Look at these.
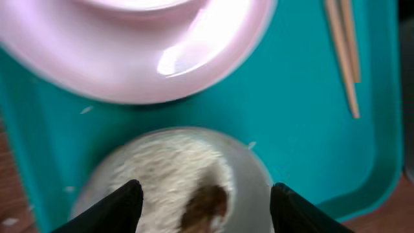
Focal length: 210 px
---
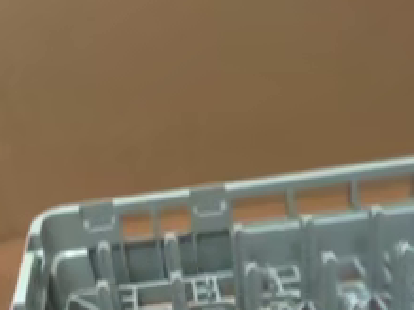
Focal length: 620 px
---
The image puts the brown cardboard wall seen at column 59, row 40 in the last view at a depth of 59.1 centimetres.
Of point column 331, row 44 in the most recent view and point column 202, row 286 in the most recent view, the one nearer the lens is point column 202, row 286 in the most recent view.
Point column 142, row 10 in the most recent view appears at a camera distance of 59.1 centimetres.
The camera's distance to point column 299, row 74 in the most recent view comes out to 63.6 centimetres.
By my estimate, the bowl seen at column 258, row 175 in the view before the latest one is 16.1 centimetres from the camera.
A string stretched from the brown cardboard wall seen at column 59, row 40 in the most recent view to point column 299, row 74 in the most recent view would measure 23.7 centimetres.
